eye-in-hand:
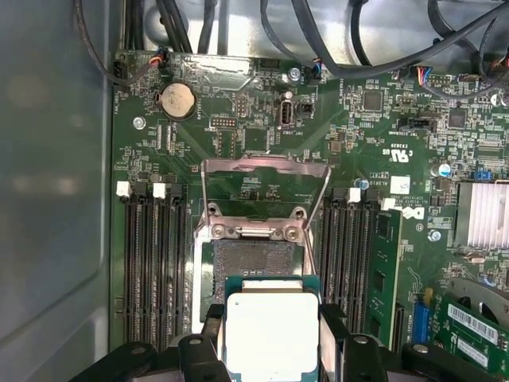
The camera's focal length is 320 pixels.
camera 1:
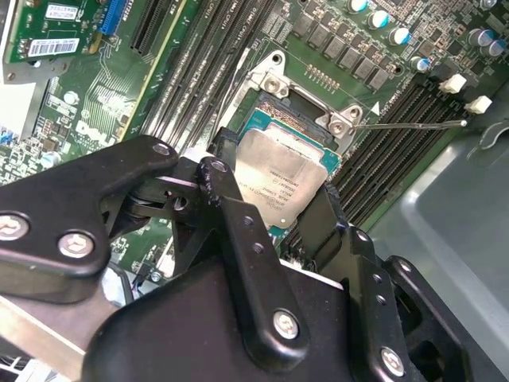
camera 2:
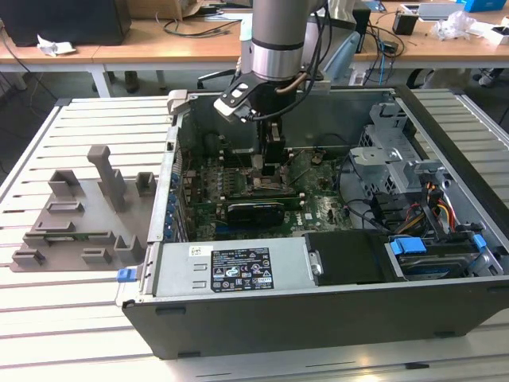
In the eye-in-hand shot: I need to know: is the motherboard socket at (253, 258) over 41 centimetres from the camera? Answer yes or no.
No.
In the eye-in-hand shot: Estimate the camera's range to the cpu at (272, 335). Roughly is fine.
15 centimetres.
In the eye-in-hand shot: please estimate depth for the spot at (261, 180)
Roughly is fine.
20 centimetres.
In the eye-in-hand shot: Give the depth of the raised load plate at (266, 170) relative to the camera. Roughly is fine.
20 centimetres.
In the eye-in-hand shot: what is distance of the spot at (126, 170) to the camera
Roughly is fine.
20 centimetres.
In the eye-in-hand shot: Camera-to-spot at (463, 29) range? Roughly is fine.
18 centimetres.
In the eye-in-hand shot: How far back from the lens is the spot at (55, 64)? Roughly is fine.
13 centimetres.
